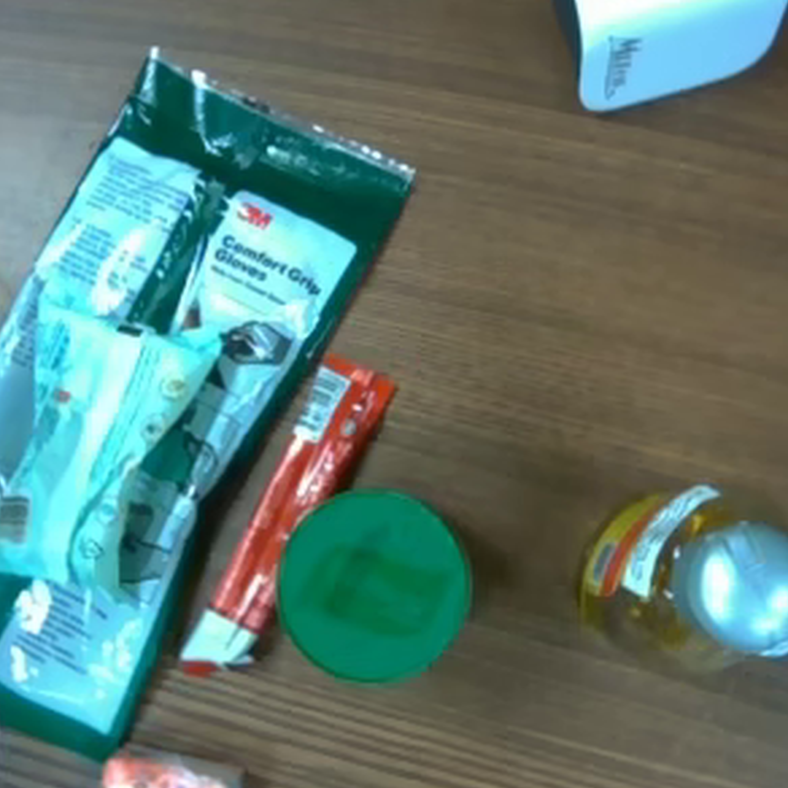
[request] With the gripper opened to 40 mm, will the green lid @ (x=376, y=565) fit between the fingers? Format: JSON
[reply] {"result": false}
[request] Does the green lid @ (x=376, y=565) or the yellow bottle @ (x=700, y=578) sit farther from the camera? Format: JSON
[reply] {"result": "green lid"}
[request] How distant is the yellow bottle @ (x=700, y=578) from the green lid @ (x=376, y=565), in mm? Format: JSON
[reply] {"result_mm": 120}
